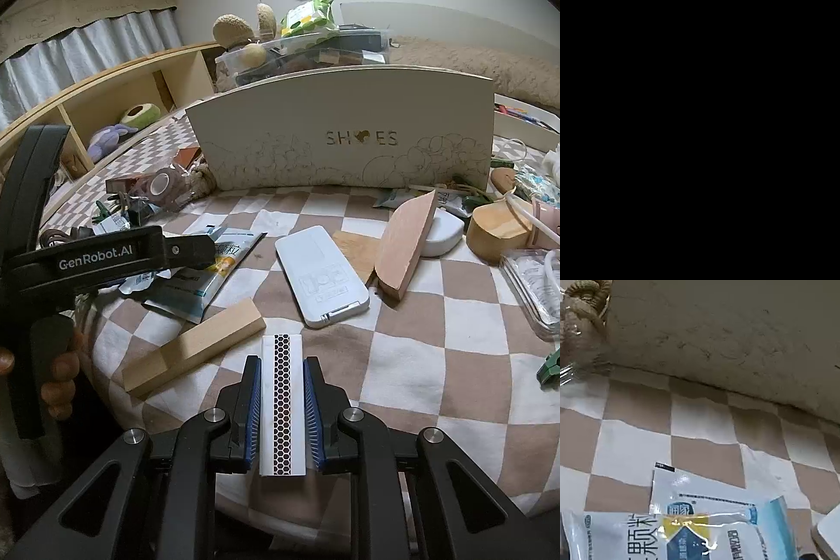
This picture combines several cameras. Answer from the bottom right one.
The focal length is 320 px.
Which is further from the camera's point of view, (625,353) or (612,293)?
(625,353)

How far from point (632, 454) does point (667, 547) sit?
62 millimetres

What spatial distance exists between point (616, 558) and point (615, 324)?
13.9cm

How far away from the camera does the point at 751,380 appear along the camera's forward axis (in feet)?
0.712

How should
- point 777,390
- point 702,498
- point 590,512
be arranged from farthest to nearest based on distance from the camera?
point 777,390 → point 702,498 → point 590,512

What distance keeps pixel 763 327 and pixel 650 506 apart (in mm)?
124

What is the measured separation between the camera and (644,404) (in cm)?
18.7

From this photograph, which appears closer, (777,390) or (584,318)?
(584,318)

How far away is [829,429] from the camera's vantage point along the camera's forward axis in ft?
0.784

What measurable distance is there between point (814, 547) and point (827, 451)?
0.087m

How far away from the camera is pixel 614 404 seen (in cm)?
17.8

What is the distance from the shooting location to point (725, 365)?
0.210 metres

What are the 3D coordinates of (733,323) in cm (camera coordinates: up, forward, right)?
(5.8, 18.8, 2.0)

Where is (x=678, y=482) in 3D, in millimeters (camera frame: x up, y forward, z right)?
(-29, 149, -10)

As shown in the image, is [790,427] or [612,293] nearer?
[612,293]

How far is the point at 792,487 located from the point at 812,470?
2.8 centimetres

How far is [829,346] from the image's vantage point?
0.196 m

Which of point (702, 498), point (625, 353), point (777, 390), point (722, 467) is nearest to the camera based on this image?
point (702, 498)

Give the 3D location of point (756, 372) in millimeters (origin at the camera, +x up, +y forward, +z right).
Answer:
(32, 212, 38)

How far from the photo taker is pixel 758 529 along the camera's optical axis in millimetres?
117

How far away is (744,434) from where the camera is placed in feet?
0.640

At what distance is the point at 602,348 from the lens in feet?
0.602

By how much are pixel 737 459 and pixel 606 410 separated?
3.05 inches
